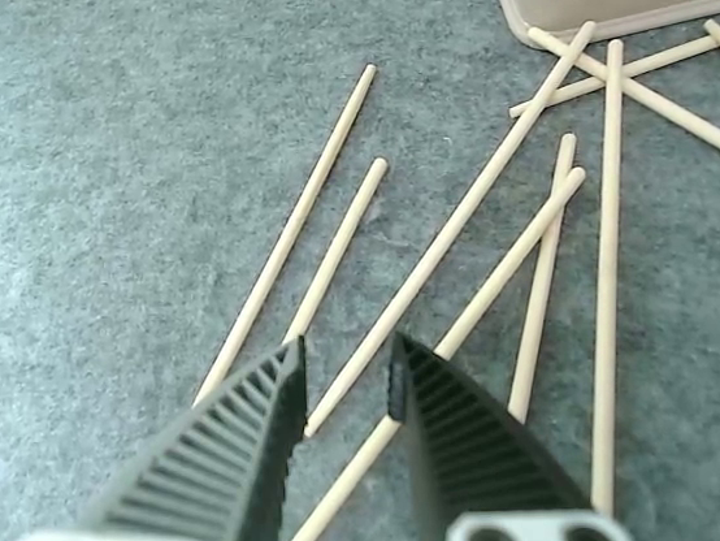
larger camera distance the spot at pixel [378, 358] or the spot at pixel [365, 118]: spot at pixel [365, 118]
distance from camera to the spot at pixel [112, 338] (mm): 224
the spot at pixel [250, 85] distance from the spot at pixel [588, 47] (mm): 149
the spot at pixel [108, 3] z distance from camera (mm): 312
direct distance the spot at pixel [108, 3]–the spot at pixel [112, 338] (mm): 195
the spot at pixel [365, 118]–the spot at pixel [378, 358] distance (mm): 106
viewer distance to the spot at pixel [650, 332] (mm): 194
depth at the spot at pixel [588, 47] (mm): 248
